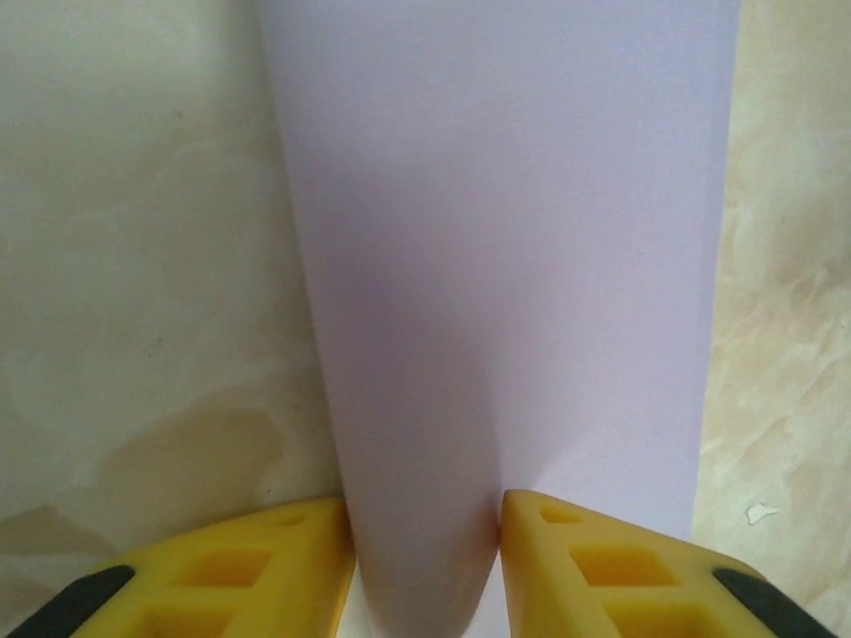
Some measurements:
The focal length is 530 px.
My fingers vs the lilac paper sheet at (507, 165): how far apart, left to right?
right by 1.4 centimeters

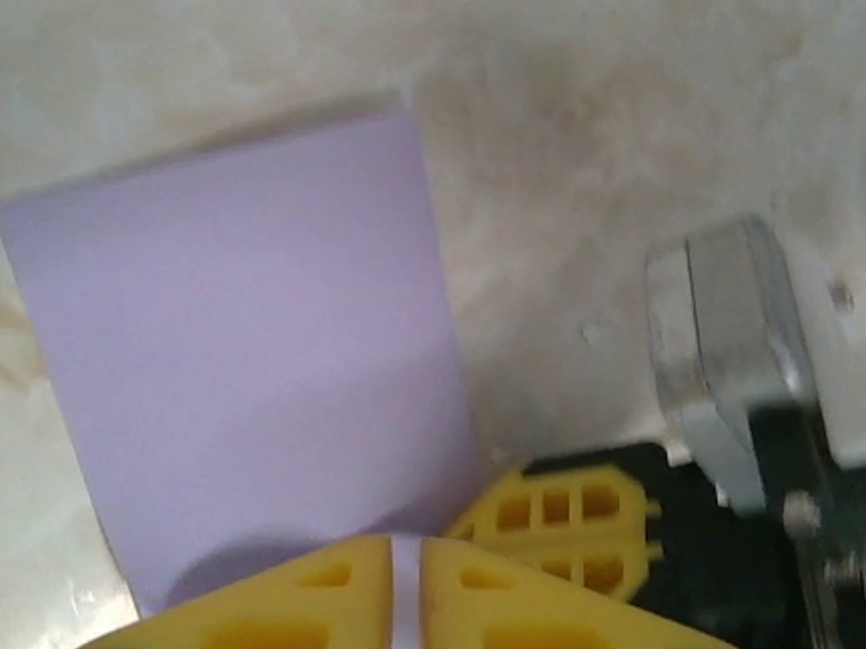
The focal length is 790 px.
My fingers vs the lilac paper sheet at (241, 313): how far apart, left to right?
left by 3.7 centimeters

